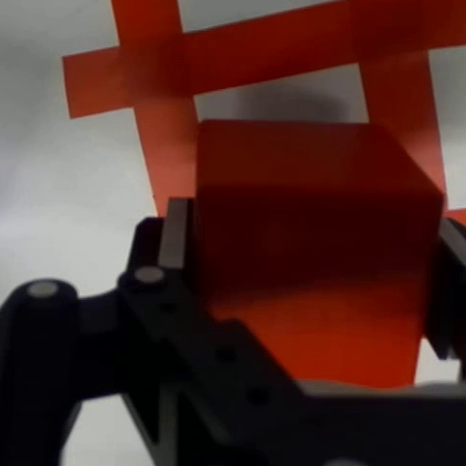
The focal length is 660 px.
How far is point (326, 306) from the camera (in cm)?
14.3
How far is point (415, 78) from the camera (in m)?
0.18
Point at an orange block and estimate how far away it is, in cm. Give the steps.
Position in the image: (318, 201)
Opposite edges: (198, 250), (431, 258)
Size in pixels = √((431 - 198)² + (258 - 250)²) = 233 px
Real size ≈ 4.9 cm
Depth = focal length × real size / size in pixels = 660 × 4.9 / 233 = 13.9 cm
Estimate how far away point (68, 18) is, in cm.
18.7
